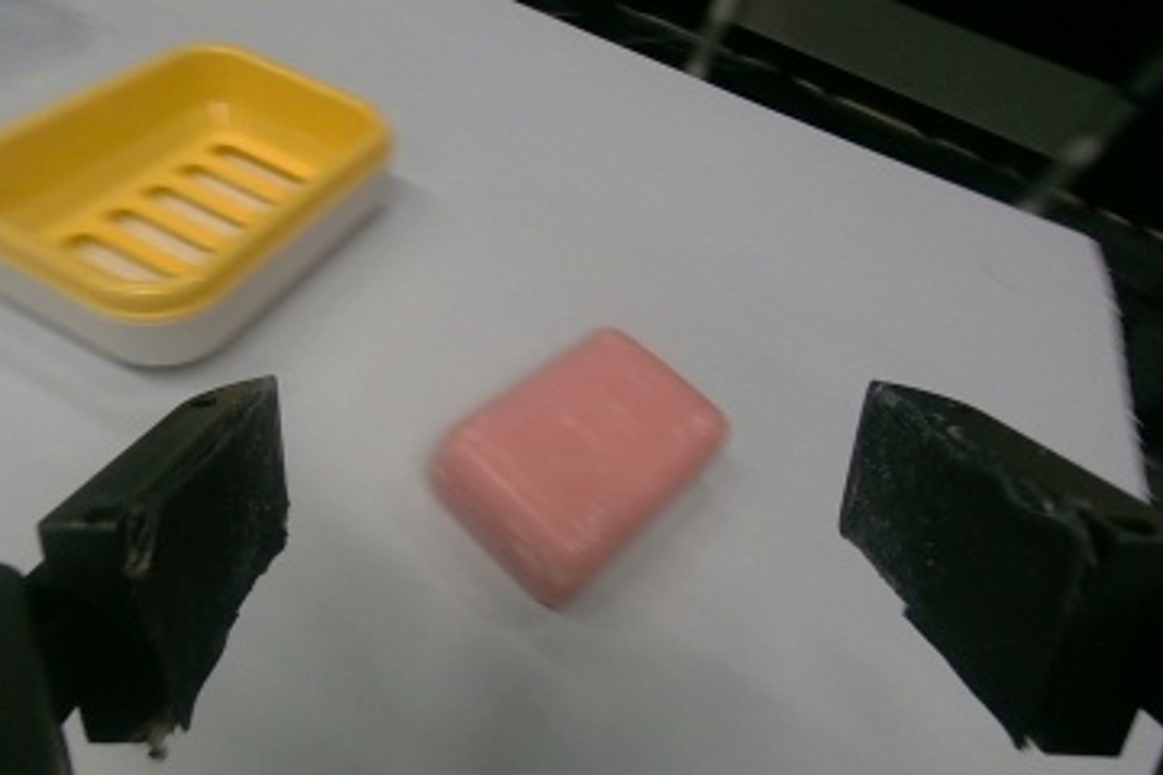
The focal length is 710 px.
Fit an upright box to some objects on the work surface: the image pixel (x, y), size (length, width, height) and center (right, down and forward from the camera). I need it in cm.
- pink soap bar: [570, 463]; [7.4, 5.1, 3.1]; [-0.2, 2.3, 20.4] cm

